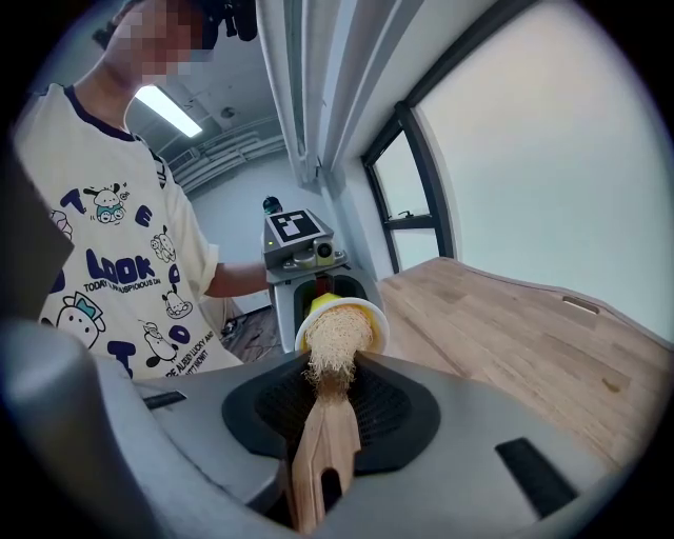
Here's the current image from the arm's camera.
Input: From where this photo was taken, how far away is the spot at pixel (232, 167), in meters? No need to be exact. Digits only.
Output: 2.08
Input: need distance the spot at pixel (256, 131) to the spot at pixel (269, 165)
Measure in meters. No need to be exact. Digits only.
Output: 0.60
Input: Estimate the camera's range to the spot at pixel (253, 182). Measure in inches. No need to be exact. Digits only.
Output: 88
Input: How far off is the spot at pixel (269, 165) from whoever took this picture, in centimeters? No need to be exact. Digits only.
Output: 223
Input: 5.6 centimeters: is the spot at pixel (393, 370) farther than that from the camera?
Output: Yes
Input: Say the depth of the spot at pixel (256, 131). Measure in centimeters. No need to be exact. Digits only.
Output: 183
